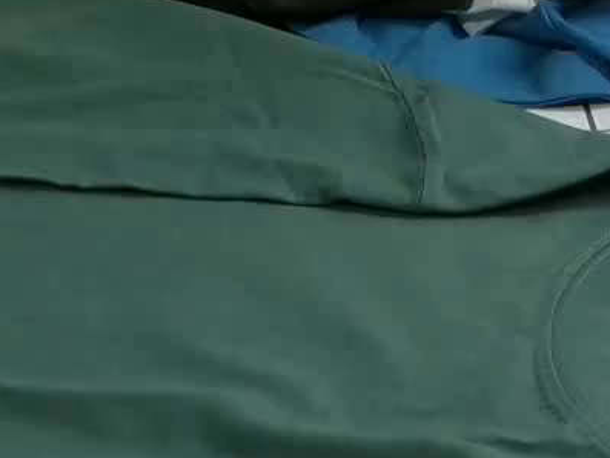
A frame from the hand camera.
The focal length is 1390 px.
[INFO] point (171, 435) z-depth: 0.40 m
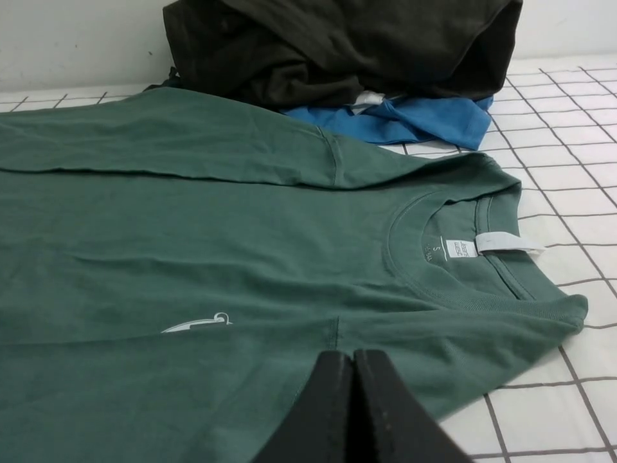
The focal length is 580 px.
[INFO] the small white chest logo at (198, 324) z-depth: 0.36 m
